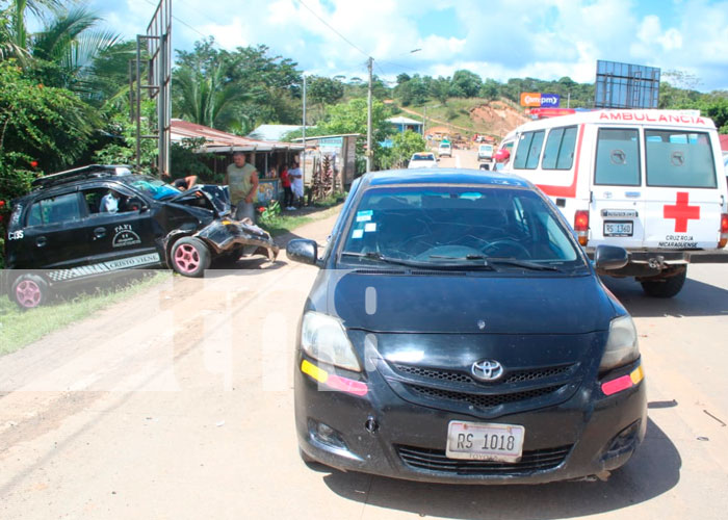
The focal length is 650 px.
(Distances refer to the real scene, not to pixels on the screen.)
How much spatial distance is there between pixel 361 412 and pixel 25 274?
7419 millimetres

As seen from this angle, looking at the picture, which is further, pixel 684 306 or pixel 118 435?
pixel 684 306

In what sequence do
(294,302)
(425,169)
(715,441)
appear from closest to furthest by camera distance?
(715,441) → (425,169) → (294,302)

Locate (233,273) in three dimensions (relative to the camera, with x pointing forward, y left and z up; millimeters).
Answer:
(10086, 2023, -201)

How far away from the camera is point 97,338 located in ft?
21.7

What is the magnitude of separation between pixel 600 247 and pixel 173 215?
6.66 metres

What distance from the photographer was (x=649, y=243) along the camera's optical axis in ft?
25.1

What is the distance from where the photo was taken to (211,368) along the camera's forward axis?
5.60m

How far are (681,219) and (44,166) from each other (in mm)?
10213

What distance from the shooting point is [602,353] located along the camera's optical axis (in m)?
3.30

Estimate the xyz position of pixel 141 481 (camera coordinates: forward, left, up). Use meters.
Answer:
(3.64, 1.24, -1.24)

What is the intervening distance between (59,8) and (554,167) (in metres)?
11.1

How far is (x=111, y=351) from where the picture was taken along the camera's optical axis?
20.3 feet

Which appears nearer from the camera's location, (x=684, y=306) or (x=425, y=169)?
(x=425, y=169)

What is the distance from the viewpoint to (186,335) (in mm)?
6656

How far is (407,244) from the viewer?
14.5 feet

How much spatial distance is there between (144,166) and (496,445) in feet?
37.0

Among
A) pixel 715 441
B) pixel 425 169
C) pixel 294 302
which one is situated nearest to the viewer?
pixel 715 441

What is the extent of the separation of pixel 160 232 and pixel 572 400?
7.57 meters

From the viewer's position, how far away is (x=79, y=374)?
18.0 feet

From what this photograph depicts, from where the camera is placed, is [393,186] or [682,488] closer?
[682,488]

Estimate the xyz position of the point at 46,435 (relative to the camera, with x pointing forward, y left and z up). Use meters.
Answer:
(4.29, 2.10, -1.16)

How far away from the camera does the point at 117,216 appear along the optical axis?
9320 millimetres
